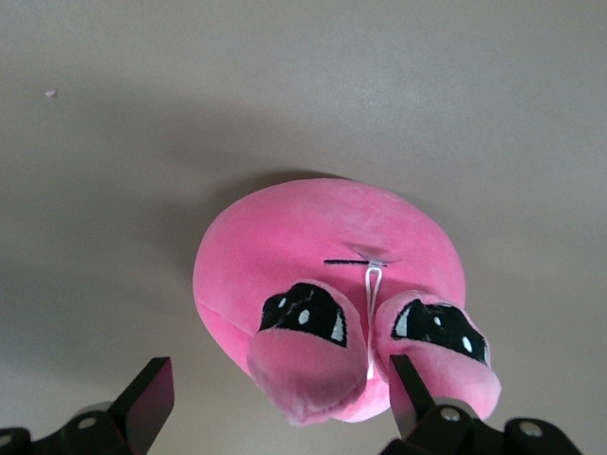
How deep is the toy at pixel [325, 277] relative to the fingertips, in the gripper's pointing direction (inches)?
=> 0.8 inches
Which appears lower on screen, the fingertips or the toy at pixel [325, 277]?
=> the fingertips
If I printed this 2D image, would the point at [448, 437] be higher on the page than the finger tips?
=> no
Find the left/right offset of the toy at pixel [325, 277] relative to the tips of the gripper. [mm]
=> right 21 millimetres
